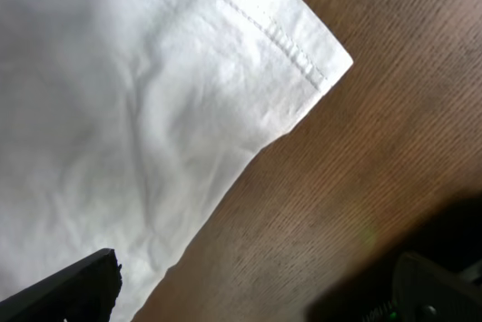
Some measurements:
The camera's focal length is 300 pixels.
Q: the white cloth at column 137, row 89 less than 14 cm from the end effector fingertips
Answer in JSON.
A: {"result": true}
